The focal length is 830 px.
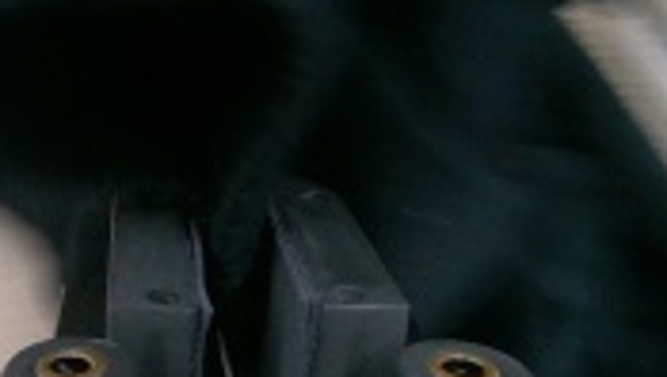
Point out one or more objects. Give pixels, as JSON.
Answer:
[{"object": "black garment", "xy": [352, 32]}]

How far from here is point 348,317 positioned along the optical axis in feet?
0.27

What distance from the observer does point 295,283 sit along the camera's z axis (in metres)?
0.09

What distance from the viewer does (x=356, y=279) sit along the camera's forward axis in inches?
3.39

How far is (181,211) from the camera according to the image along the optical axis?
101 mm

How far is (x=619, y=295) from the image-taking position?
0.21 m

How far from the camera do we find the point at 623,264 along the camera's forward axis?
0.692 ft

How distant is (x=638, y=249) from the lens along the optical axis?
0.21m

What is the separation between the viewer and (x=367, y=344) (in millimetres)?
82
